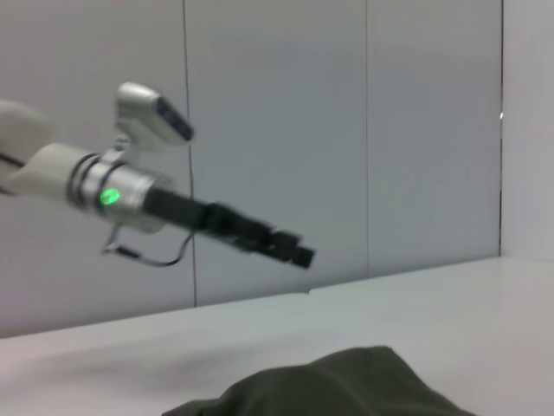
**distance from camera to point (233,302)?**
92 cm from the camera.

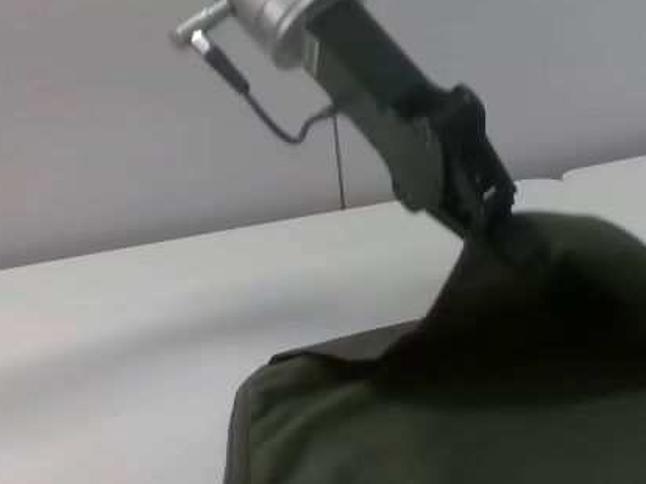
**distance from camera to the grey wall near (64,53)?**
78 cm from the camera.

